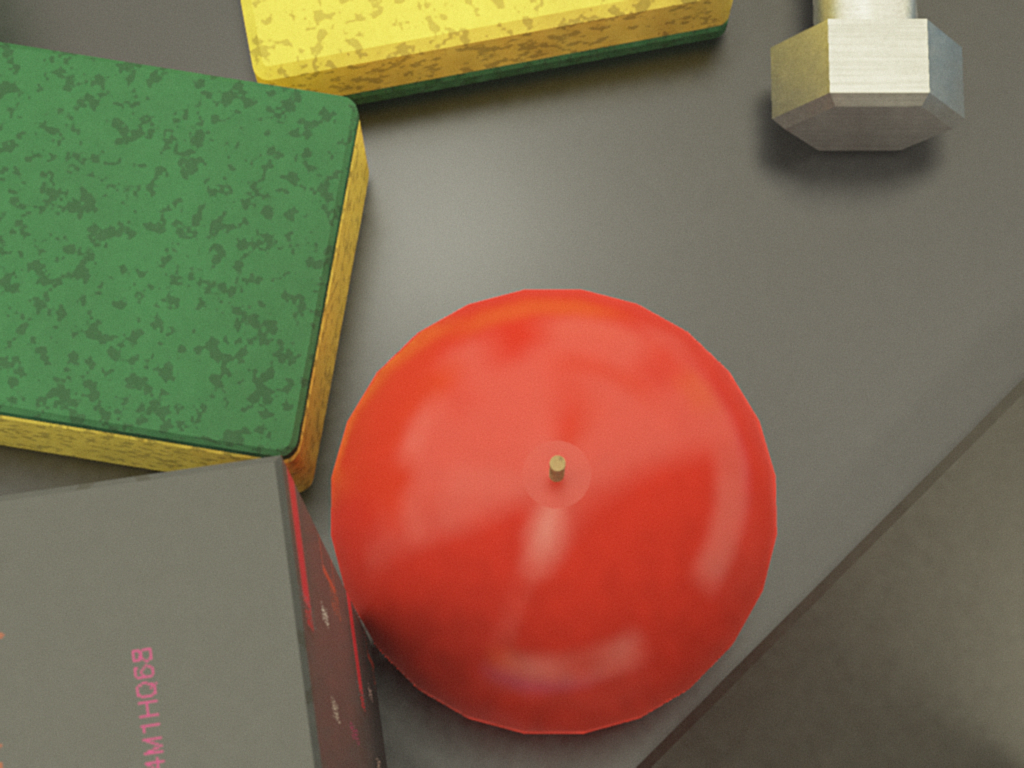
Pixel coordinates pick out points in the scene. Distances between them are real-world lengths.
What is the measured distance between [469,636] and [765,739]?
74 millimetres

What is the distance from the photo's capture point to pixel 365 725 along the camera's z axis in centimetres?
41.6

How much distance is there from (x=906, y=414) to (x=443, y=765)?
109 mm

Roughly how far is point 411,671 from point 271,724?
0.492 ft

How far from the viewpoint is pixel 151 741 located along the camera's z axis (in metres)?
0.292

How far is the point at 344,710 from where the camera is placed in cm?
35.8

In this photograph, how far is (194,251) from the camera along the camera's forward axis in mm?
460

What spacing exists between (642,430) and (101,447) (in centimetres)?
10.8

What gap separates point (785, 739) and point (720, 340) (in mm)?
77

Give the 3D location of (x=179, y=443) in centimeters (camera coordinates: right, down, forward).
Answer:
(-5.8, 1.0, 45.7)

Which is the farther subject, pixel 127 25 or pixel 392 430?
pixel 127 25

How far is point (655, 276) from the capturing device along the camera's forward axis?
501 millimetres

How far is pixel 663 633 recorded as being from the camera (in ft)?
1.401

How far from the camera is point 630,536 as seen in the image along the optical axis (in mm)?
421

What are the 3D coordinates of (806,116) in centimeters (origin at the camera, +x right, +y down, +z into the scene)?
(5.4, -4.9, 48.4)

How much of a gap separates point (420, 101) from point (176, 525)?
22.3 centimetres

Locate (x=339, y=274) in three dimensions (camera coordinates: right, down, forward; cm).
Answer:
(-3.1, -2.0, 47.8)

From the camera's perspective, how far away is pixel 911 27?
1.569 ft

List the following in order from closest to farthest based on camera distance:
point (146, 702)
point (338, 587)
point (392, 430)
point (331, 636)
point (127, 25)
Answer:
point (146, 702) → point (331, 636) → point (338, 587) → point (392, 430) → point (127, 25)

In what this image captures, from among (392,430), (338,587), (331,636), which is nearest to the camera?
(331,636)

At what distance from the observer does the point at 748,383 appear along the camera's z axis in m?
0.496

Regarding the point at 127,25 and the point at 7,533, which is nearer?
the point at 7,533
